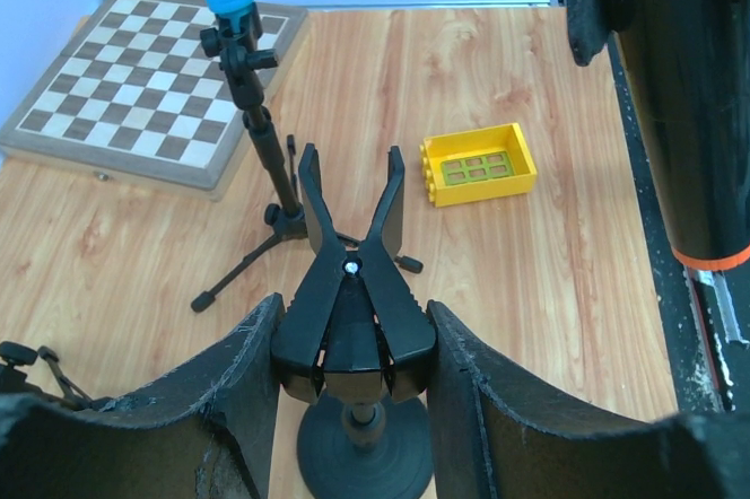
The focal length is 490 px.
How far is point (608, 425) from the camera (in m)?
0.061
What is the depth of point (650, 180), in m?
0.504
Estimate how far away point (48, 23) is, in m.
0.627
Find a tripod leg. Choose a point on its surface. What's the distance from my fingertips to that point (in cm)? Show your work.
Where the fingertips would meet: pixel (355, 309), depth: about 14.9 cm
Tripod leg: pixel (206, 298), depth: about 45.1 cm
Ahead = object depth - fingertip depth = 45.1 - 14.9 = 30.2 cm
Right of the fingertips: about -14.1 cm
Down from the fingertips: about 2.6 cm
Total distance = sqrt(ahead^2 + right^2 + down^2) = sqrt(30.2^2 + (-14.1)^2 + 2.6^2) = 33.4 cm
